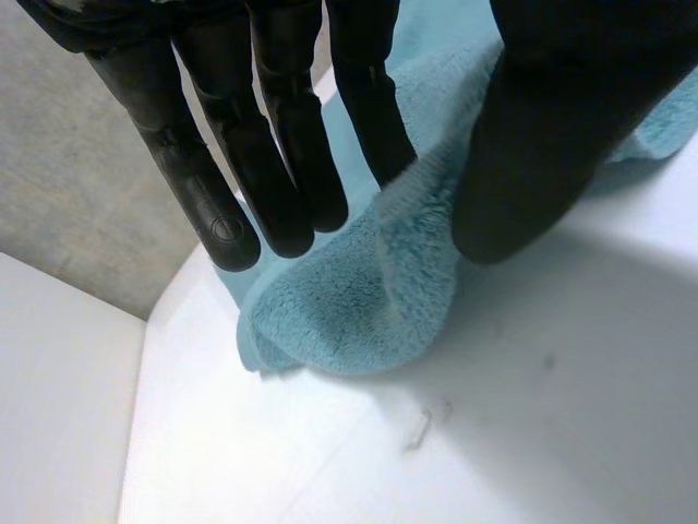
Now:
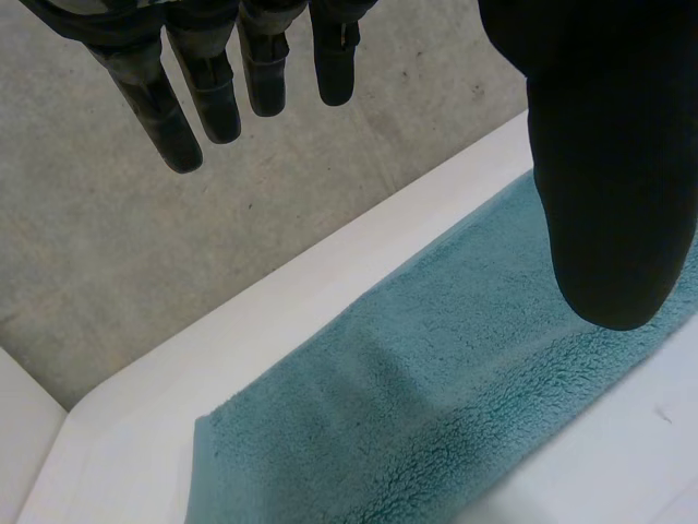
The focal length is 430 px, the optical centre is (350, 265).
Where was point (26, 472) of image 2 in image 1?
[130, 365]
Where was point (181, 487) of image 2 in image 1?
[228, 329]
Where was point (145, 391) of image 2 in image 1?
[193, 283]
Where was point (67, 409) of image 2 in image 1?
[145, 320]
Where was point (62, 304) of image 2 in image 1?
[101, 237]
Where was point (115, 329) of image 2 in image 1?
[153, 245]
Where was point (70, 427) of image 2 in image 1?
[151, 329]
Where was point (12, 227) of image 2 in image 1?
[28, 184]
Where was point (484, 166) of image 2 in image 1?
out of view
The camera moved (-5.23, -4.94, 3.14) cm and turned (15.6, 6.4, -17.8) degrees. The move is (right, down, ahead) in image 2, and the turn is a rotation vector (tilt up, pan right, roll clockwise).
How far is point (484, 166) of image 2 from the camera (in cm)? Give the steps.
Match in image 1: out of view, so can't triangulate
Depth: about 59.8 cm
